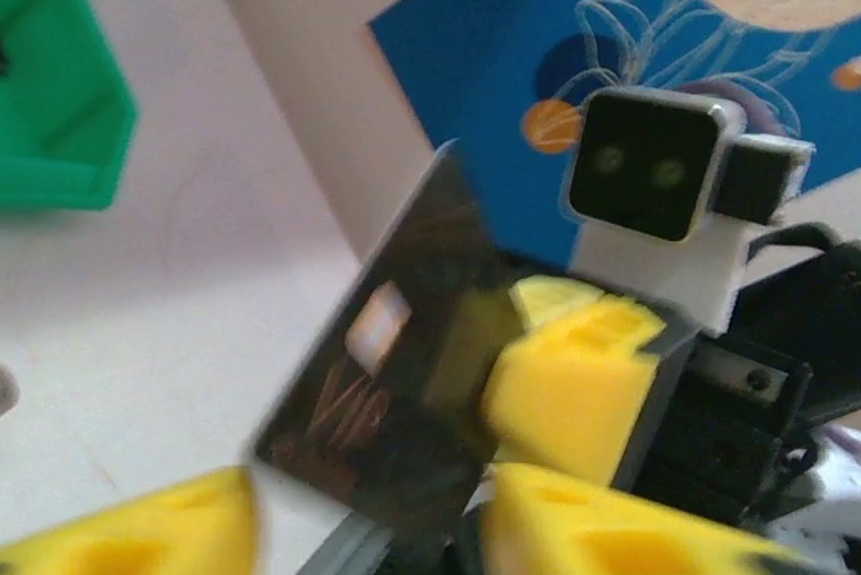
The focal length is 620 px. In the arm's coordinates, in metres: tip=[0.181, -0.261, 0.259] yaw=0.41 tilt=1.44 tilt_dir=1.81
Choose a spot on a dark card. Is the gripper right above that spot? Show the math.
Dark card: pixel (380, 363)
Going straight down, the gripper lands at: (344, 508)
Gap right in the image ≈ -0.010 m (measured in the arm's xy plane; from this camera angle, the point appears right of the landing spot)
Gap up in the image ≈ 0.015 m
Image right, in the arm's axes = (cos(yaw), sin(yaw)) = (cos(0.41), sin(0.41)) = (0.917, 0.399)
Image up, in the arm's axes = (-sin(yaw), cos(yaw)) = (-0.399, 0.917)
Move = gap right · image right + gap up · image up = -0.010 · (0.917, 0.399) + 0.015 · (-0.399, 0.917) = (-0.015, 0.010) m
Target = tip + move = (0.181, -0.261) + (-0.015, 0.010) = (0.166, -0.251) m
Distance to move = √((-0.015)² + 0.010²) = 0.018 m
Lined up (within 0.02 m)? 0.018 < 0.02, so yes
